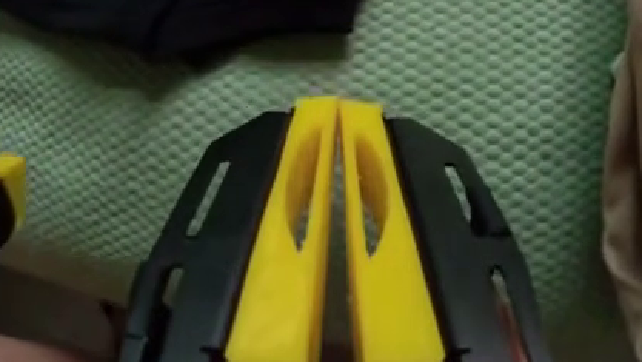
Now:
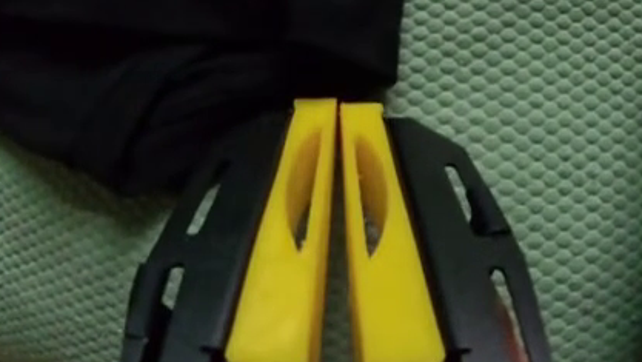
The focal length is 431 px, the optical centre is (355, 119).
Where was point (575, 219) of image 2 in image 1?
[529, 75]
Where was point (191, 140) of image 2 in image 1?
[209, 19]
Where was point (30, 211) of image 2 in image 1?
[66, 96]
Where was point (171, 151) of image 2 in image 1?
[192, 27]
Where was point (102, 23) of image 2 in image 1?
out of view
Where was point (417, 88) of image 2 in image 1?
out of view
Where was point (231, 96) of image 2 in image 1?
out of view
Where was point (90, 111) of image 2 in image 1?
[127, 2]
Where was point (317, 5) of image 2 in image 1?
out of view
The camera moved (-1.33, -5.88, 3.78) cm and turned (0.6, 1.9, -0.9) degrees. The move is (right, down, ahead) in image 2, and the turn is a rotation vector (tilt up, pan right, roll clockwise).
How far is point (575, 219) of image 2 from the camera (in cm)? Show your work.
Match in image 1: (529, 75)
Lens distortion: too large to triangulate
Depth by eye ≈ 16.2 cm
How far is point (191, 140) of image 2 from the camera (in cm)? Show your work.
Match in image 1: (209, 19)
Lens distortion: too large to triangulate
Depth by eye ≈ 17.0 cm
